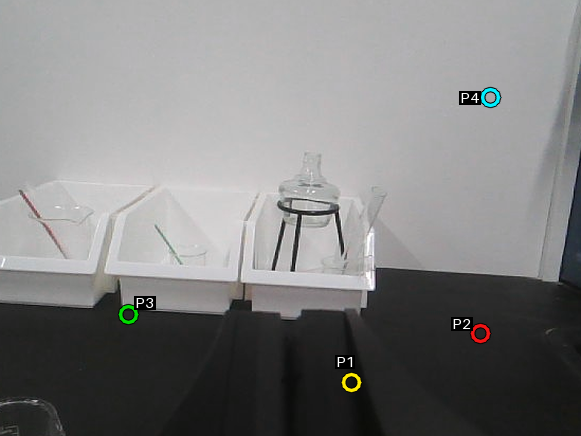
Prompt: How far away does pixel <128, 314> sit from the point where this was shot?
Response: approx. 609 mm

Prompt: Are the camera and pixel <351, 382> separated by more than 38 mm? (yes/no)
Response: yes

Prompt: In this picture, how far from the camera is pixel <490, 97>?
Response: approx. 781 mm

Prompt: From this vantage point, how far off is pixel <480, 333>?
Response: approx. 610 mm

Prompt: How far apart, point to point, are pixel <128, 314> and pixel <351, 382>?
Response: approx. 562 mm

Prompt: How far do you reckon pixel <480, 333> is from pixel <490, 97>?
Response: approx. 366 mm

